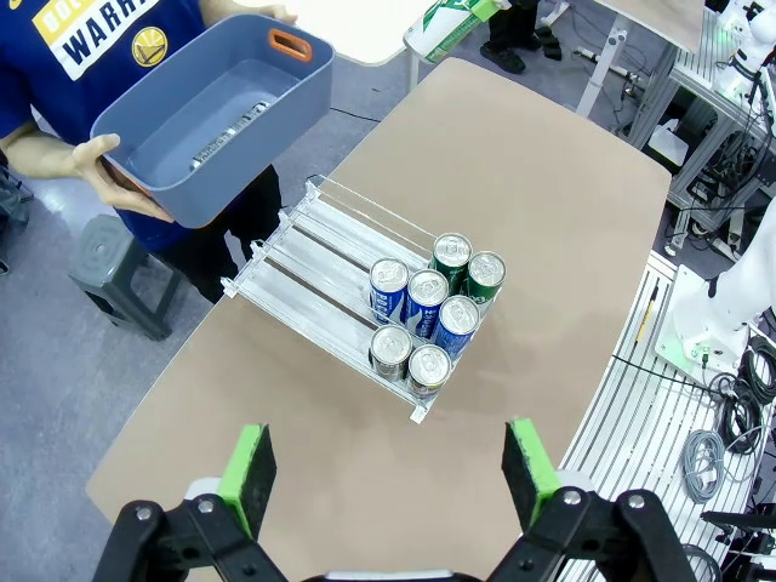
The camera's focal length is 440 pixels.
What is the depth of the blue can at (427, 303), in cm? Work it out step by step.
Physical size ≈ 4.4 cm
Edges: (406, 300), (440, 305)
Apparent size = √((440 - 406)² + (305 - 300)²) = 34 px
Depth = focal length × physical size / apparent size = 440 × 4.4 / 34 = 56.9 cm
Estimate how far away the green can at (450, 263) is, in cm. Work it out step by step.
Physical size ≈ 4.6 cm
Edges: (432, 258), (466, 268)
Apparent size = √((466 - 432)² + (268 - 258)²) = 35 px
Depth = focal length × physical size / apparent size = 440 × 4.6 / 35 = 57.8 cm
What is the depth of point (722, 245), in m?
1.776
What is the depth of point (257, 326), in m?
0.674
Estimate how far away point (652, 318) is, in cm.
83.8
